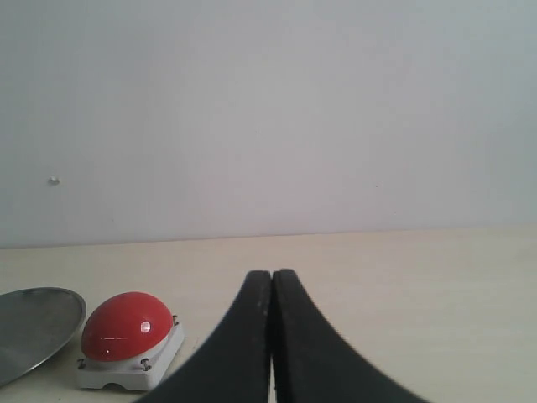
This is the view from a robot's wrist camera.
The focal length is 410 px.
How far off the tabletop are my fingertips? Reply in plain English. The tips are 232 millimetres up.
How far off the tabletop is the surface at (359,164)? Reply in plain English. It's 115 millimetres up.
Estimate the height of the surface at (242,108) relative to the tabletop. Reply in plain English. It's 220 millimetres up.
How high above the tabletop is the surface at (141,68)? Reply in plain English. It's 291 millimetres up.
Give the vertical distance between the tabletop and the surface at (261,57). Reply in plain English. It's 292 millimetres up.
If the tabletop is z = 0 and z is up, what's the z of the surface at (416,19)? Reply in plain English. Its height is 323 millimetres.
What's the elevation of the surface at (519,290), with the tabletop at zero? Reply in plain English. Its height is 0 millimetres.
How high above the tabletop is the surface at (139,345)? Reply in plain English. It's 46 millimetres up.
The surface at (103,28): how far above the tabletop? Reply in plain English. Its height is 351 millimetres.
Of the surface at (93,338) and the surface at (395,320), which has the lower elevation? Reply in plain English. The surface at (395,320) is lower.
